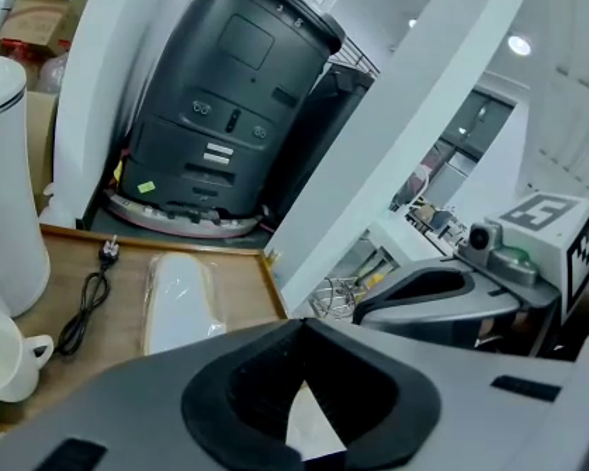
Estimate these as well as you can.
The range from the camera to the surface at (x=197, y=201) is 78.8cm.
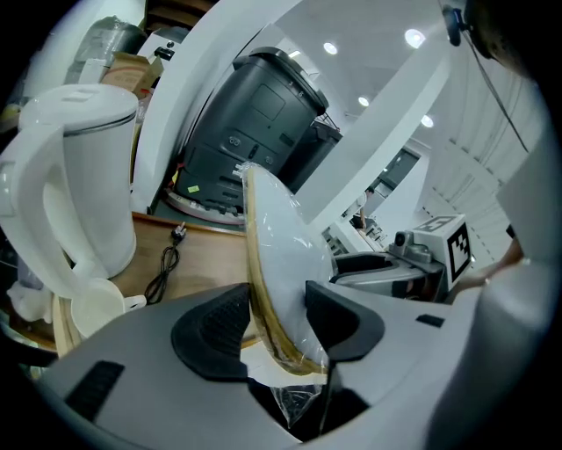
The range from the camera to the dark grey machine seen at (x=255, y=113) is 50.7cm.
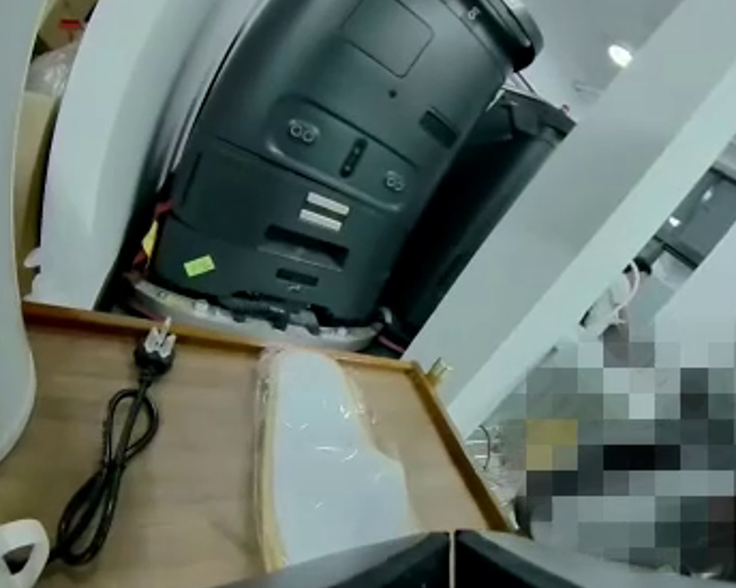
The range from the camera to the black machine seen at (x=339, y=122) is 64.1cm.
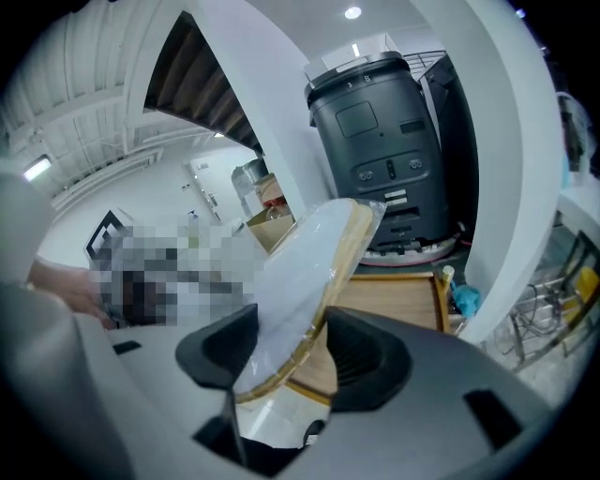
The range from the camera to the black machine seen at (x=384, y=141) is 45.0cm.
